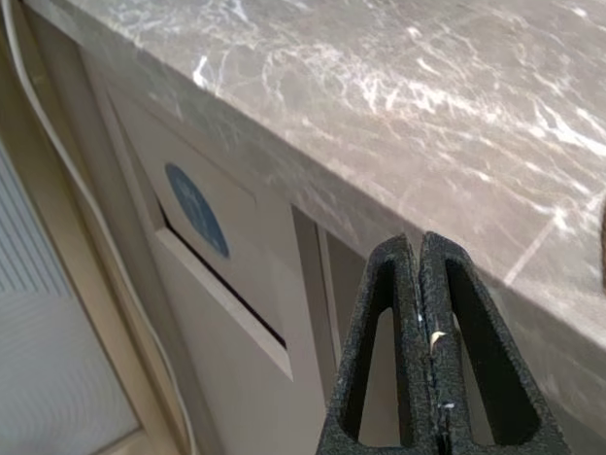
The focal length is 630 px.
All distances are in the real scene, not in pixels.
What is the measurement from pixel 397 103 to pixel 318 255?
0.583 ft

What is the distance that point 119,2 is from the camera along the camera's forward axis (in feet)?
1.402

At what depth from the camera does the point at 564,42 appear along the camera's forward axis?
287 millimetres

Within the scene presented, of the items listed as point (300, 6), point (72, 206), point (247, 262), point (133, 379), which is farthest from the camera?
point (133, 379)

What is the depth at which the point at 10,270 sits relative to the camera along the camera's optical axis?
0.858 m

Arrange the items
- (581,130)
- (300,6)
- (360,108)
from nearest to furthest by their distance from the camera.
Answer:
1. (581,130)
2. (360,108)
3. (300,6)

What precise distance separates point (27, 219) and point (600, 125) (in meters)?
0.776

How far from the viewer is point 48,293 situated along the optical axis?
901 mm

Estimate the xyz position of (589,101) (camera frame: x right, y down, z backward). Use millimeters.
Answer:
(110, -48, -235)

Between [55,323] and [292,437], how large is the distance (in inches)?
18.12

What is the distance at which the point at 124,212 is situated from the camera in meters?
0.809

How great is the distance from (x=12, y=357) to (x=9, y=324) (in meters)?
0.055

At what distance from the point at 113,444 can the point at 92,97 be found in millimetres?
630

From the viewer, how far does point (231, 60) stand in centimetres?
31.3

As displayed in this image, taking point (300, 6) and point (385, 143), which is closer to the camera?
point (385, 143)

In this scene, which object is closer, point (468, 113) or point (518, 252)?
point (518, 252)

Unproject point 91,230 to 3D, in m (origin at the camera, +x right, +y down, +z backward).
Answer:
(-0.271, 0.007, -0.844)

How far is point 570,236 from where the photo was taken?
0.563ft

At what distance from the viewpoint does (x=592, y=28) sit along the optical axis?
0.297 meters

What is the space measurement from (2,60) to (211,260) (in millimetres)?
314

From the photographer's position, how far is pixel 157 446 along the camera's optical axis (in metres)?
1.118

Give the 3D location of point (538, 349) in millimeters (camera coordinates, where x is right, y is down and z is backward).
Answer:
(62, 32, -158)

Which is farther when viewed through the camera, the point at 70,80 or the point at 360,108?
the point at 70,80
